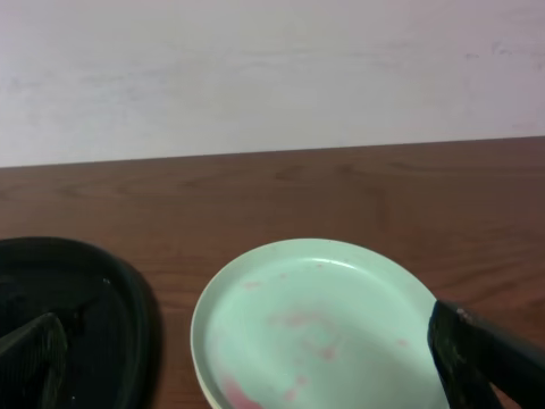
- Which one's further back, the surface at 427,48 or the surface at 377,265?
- the surface at 427,48
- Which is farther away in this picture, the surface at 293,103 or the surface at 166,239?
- the surface at 293,103
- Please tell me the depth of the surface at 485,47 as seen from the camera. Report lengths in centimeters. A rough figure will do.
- 54 centimeters
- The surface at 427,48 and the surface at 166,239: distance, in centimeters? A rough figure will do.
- 44 centimeters
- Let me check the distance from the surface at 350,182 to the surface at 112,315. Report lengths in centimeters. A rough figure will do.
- 34 centimeters
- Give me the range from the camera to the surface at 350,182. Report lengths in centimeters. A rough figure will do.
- 51 centimeters
